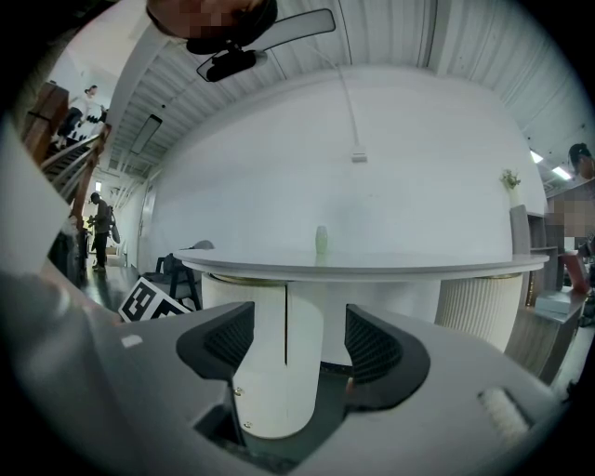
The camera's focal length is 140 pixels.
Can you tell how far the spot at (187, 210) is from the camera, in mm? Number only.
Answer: 1239
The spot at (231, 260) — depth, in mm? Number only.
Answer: 215
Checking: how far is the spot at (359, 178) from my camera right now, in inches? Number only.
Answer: 28.3
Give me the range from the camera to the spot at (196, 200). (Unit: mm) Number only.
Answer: 1192
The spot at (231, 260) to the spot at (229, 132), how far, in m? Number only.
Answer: 1.575
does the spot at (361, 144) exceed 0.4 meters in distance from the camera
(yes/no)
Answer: yes
